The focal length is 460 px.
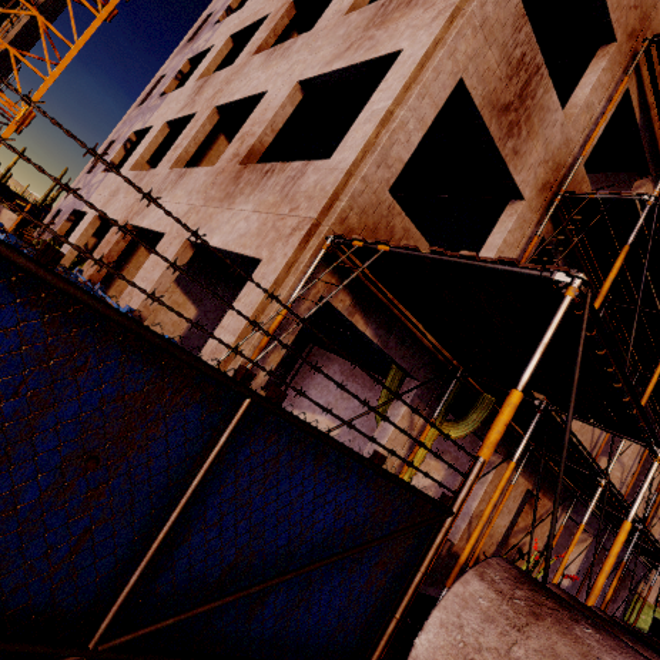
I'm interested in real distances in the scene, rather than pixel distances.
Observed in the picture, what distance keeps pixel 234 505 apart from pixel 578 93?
10.6m

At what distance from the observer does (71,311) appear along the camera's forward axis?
55.4 inches

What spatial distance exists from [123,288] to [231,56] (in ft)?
37.2

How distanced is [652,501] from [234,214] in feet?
42.0

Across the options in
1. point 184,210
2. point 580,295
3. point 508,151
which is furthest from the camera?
point 184,210

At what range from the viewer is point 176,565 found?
6.35ft

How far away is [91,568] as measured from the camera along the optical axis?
169 cm

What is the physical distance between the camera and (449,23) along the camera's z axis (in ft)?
21.9

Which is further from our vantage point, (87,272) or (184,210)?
(87,272)

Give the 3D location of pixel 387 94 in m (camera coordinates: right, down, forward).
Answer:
(0.80, -3.44, 6.55)

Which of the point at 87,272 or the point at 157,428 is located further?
the point at 87,272

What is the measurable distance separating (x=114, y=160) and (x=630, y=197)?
57.7 feet

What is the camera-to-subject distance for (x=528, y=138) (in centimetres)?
838

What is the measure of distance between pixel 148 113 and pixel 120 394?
64.3 ft

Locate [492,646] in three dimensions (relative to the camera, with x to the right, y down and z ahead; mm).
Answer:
(860, 1701, 2662)

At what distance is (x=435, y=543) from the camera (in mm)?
3135

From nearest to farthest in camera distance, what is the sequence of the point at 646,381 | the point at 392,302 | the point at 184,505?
the point at 184,505 → the point at 392,302 → the point at 646,381

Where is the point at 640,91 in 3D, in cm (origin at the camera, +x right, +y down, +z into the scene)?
(688, -536, 1059)

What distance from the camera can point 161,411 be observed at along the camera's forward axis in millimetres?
1704

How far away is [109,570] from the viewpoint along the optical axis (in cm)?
174

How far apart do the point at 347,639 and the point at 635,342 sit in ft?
42.4

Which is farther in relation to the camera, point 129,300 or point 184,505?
point 129,300

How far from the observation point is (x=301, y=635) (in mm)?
2597
